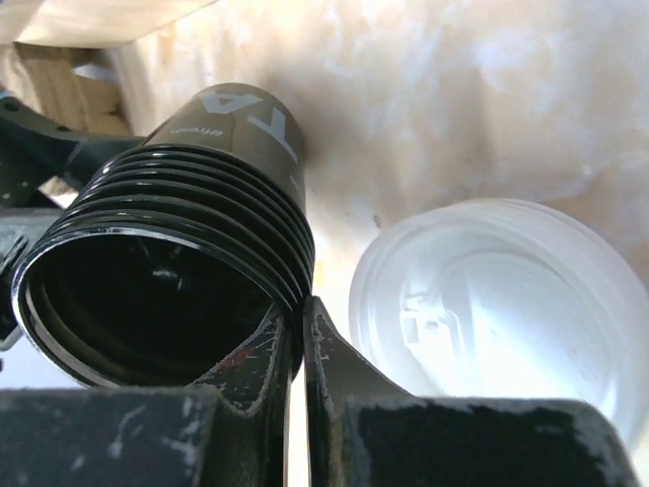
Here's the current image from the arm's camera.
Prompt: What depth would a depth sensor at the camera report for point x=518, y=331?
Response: ~13.0 cm

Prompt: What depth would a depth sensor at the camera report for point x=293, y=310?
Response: ~12.8 cm

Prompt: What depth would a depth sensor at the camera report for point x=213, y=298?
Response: ~17.6 cm

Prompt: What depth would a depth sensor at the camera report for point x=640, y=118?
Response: ~12.3 cm

